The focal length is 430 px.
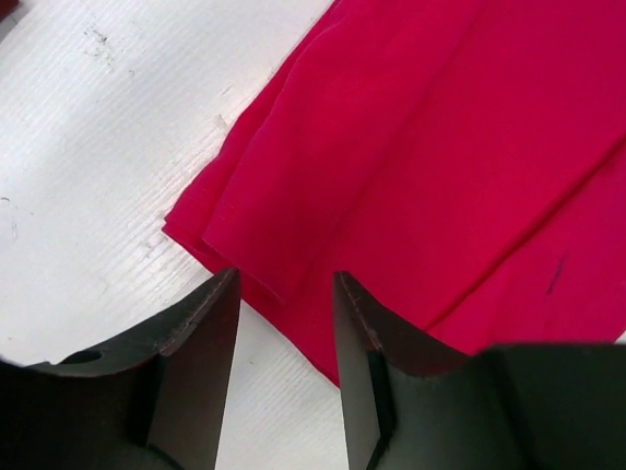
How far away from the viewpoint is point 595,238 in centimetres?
23.2

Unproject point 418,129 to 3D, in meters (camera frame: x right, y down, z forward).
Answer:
(0.055, -0.054, 0.221)

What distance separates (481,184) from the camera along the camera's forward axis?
0.745 feet

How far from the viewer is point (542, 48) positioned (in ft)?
0.732

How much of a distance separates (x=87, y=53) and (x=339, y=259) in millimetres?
165

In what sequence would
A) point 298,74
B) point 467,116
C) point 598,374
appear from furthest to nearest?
point 467,116 → point 298,74 → point 598,374

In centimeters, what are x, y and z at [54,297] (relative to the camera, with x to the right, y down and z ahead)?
(-13.6, 3.3, 21.9)

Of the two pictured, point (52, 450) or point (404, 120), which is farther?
point (404, 120)

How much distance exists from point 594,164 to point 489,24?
0.093m

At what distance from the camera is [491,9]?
21.7 cm

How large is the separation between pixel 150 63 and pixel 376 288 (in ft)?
0.537

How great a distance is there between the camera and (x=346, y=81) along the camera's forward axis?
0.210 m

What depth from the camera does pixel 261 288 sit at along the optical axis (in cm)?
21.4

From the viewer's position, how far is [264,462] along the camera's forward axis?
23.6 cm

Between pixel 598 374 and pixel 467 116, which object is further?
pixel 467 116

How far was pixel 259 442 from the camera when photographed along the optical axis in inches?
9.23

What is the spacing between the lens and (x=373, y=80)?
0.211 m

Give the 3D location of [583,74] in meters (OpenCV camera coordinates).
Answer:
(0.143, -0.085, 0.226)

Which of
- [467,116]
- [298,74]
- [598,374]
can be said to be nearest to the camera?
[598,374]

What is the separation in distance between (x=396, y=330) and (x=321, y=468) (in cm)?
18.4

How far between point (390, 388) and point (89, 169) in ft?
0.674

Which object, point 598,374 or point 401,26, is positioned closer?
point 598,374

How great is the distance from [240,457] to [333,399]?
0.199 feet
